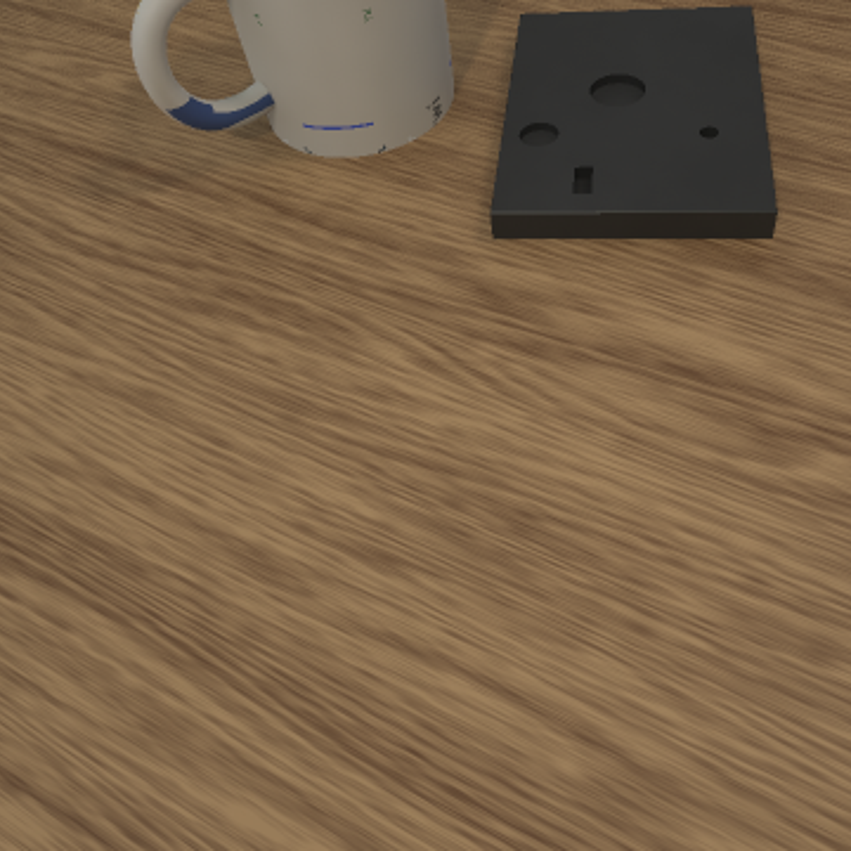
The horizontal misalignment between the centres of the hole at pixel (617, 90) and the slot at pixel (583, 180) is 1.9 inches.
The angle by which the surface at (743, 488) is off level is 0°.
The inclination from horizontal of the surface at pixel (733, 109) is 0°.
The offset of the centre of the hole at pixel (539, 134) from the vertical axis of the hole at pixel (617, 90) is 1.4 inches.
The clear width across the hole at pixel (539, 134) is 0.5 inches.
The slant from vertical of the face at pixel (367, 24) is 1°.
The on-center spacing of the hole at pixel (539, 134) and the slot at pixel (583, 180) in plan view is 1.1 inches.
